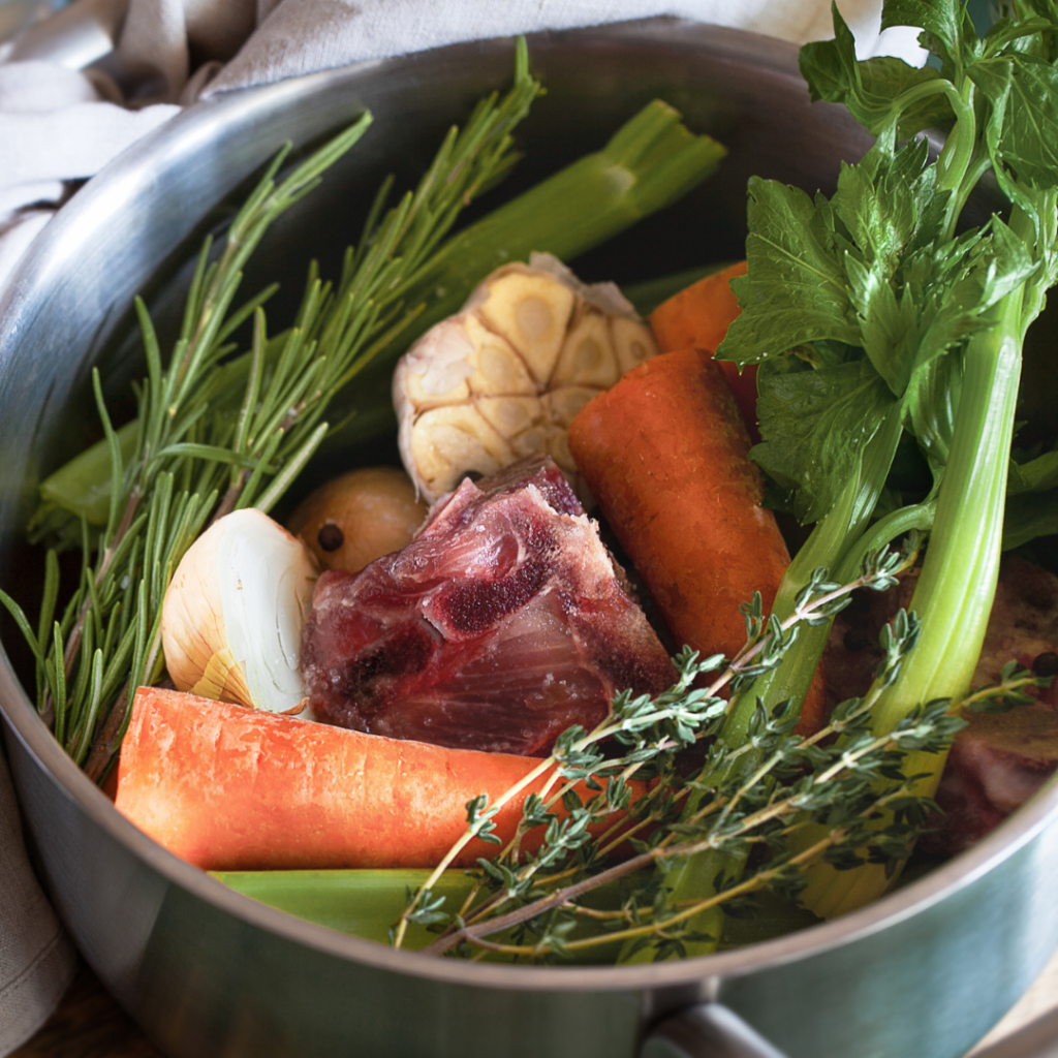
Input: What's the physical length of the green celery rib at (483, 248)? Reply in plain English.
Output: Around 19.5 cm, longest side.
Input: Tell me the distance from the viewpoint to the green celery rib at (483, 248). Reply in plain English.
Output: About 40.9 cm from the camera.
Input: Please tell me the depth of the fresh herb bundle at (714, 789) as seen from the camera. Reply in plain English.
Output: Estimated at 28.0 cm.
